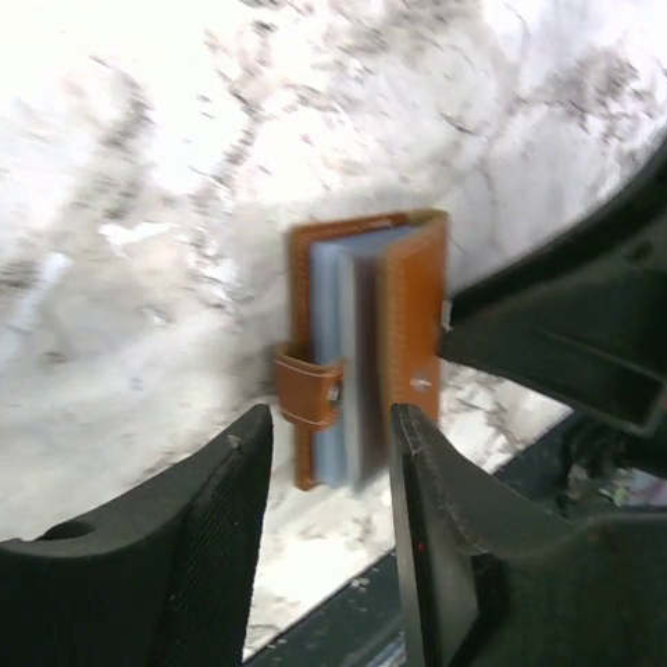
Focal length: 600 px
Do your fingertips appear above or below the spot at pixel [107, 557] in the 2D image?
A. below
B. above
B
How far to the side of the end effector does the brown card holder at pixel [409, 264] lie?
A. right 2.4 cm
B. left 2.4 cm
A
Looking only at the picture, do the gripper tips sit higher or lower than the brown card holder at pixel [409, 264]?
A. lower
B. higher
A
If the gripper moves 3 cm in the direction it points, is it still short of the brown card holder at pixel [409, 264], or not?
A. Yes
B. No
A
